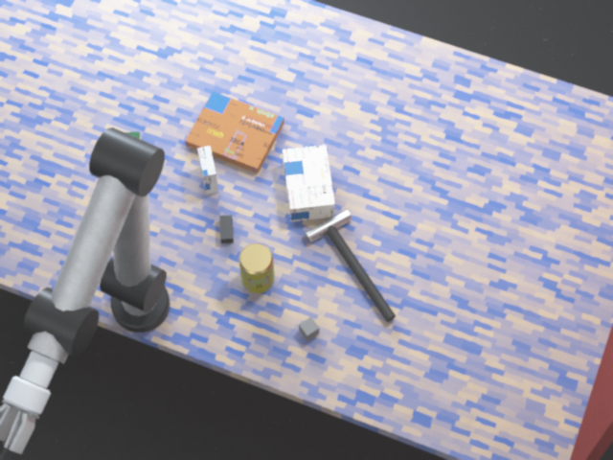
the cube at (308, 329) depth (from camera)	2.67 meters
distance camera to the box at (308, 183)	2.80 meters
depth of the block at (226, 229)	2.79 meters
